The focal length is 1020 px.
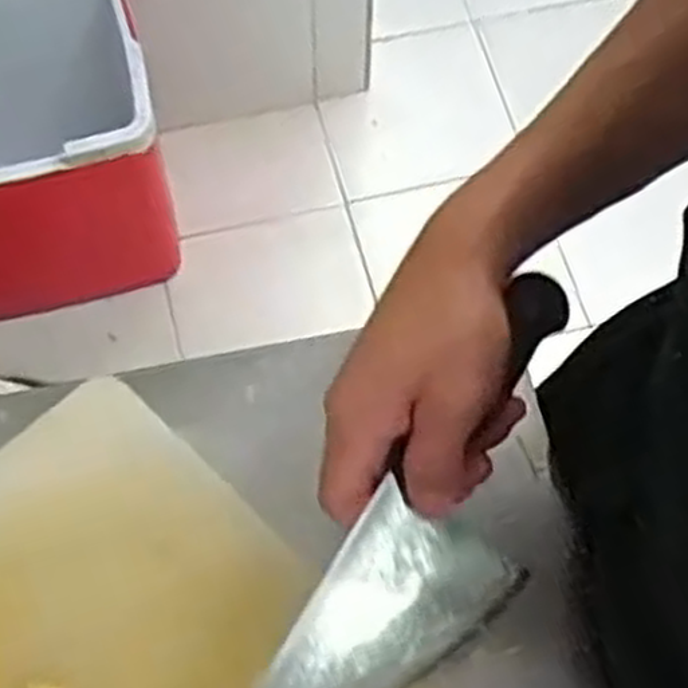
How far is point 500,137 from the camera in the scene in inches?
67.79

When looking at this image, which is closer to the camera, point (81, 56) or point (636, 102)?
point (636, 102)

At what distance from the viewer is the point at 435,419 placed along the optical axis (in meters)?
0.407

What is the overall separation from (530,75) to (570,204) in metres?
1.501

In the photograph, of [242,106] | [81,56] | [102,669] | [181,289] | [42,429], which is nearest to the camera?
[102,669]

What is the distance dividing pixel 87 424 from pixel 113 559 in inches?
2.93

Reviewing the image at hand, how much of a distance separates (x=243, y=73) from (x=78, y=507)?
48.39 inches

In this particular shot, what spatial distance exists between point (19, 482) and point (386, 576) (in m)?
0.203

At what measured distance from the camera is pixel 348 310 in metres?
1.535

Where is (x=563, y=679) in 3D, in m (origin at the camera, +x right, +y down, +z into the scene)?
(0.109, 0.166, 0.488)

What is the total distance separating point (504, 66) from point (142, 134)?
2.675ft

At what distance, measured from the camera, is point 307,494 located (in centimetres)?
51.6

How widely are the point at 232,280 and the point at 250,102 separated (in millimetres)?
331

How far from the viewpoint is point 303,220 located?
1591 mm

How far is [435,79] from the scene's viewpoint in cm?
174.3

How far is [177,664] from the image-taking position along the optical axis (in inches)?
18.94

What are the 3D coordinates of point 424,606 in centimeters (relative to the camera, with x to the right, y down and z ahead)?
(3.6, 11.7, 44.2)

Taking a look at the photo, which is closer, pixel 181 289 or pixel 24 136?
pixel 24 136

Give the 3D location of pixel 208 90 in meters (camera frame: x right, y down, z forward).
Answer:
(-0.211, -0.393, 1.642)

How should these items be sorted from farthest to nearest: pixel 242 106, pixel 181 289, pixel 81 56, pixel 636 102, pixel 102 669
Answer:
pixel 242 106, pixel 181 289, pixel 81 56, pixel 102 669, pixel 636 102

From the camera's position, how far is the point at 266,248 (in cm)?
155.8

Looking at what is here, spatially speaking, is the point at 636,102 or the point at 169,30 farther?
the point at 169,30

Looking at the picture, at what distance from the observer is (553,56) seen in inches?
73.94
